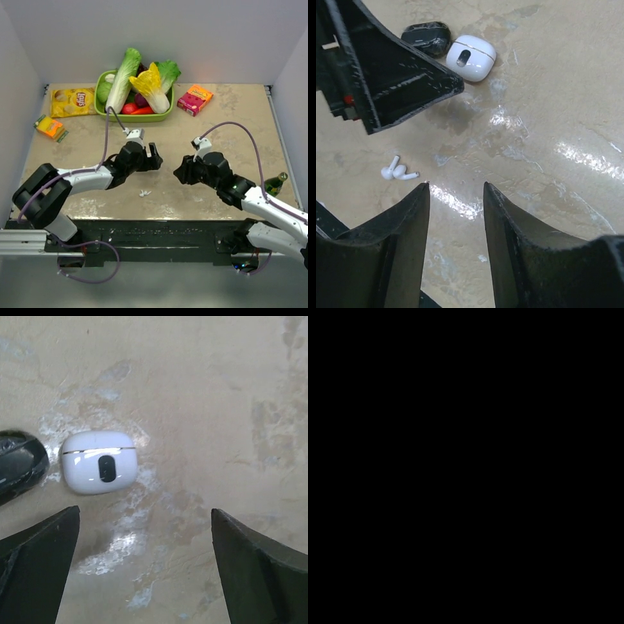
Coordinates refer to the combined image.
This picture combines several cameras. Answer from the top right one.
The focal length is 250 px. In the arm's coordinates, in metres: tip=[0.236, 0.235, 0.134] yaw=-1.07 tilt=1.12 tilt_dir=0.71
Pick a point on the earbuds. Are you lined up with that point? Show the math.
Earbuds: pixel (398, 170)
Spot straight below the gripper: (504, 196)
Offset right in the image ≈ -0.122 m
Offset up in the image ≈ 0.031 m
Image right, in the arm's axes = (cos(yaw), sin(yaw)) = (cos(-1.07), sin(-1.07)) = (0.480, -0.877)
Image up, in the arm's axes = (-sin(yaw), cos(yaw)) = (0.877, 0.480)
Move = offset right × image right + offset up × image up = -0.122 × (0.480, -0.877) + 0.031 × (0.877, 0.480) = (-0.031, 0.122) m
Goal = tip + move = (0.236, 0.235) + (-0.031, 0.122) = (0.205, 0.357) m
Length of the move = √((-0.031)² + 0.122²) = 0.126 m
Lined up (within 0.02 m)? 0.126 ≥ 0.02, so no
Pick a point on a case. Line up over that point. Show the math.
Case: pixel (470, 58)
Spot straight below the gripper: (504, 196)
Offset right in the image ≈ -0.023 m
Offset up in the image ≈ 0.144 m
Image right, in the arm's axes = (cos(yaw), sin(yaw)) = (cos(-1.07), sin(-1.07)) = (0.480, -0.877)
Image up, in the arm's axes = (-sin(yaw), cos(yaw)) = (0.877, 0.480)
Move = offset right × image right + offset up × image up = -0.023 × (0.480, -0.877) + 0.144 × (0.877, 0.480) = (0.115, 0.089) m
Goal = tip + move = (0.236, 0.235) + (0.115, 0.089) = (0.351, 0.324) m
Length of the move = √(0.115² + 0.089²) = 0.145 m
Lined up to begin with (within 0.02 m)? 0.145 ≥ 0.02, so no
